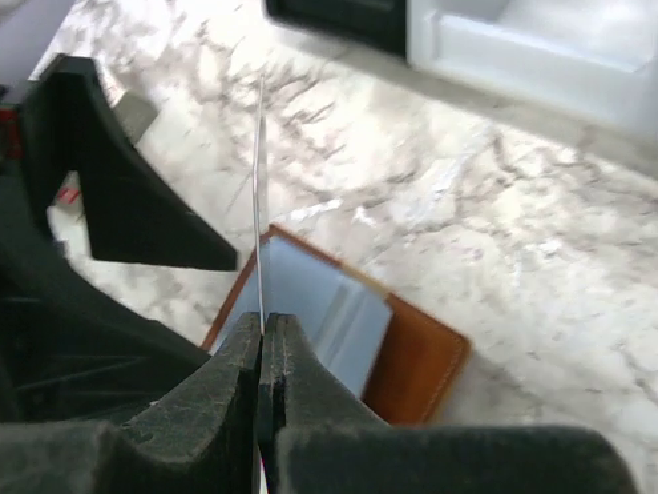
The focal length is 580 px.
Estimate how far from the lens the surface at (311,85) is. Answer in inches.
14 inches
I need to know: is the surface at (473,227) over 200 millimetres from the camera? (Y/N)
Y
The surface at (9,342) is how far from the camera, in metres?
0.19 metres
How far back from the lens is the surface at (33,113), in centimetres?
21 centimetres
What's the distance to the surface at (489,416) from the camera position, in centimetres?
24 centimetres
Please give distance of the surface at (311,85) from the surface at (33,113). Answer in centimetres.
19 centimetres
